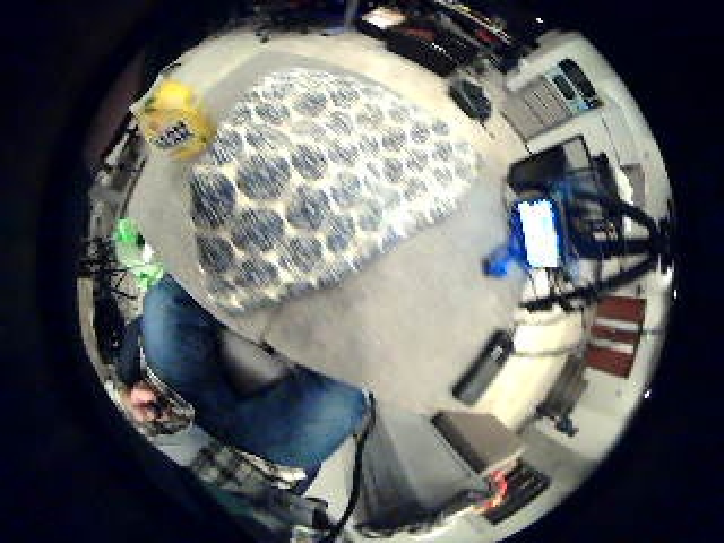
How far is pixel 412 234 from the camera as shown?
8.62 inches

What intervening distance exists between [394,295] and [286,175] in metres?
0.176

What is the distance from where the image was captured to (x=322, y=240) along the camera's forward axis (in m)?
0.148

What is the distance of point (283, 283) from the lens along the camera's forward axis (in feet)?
0.496

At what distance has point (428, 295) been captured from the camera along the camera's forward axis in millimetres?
224

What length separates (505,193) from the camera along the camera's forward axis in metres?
0.258

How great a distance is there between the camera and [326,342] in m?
0.193

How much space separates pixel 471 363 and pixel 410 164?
33.5cm

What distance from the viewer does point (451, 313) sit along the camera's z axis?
234mm

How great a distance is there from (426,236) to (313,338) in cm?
19.5

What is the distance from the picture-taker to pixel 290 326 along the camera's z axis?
0.602 ft

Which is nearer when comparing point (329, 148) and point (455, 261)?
point (329, 148)

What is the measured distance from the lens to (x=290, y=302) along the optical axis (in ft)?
0.605

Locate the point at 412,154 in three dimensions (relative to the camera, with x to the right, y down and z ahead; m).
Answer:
(0.059, -0.138, 0.194)

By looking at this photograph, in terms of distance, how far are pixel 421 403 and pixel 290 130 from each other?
398mm

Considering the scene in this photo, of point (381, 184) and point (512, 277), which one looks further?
point (512, 277)

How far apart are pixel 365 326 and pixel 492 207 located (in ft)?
0.947

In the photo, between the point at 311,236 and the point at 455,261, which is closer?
the point at 311,236

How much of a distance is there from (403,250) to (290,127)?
182 mm

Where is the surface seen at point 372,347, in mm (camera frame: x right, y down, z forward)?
(6, 111, 206)

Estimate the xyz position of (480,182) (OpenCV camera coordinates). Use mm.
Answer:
(196, -138, 244)
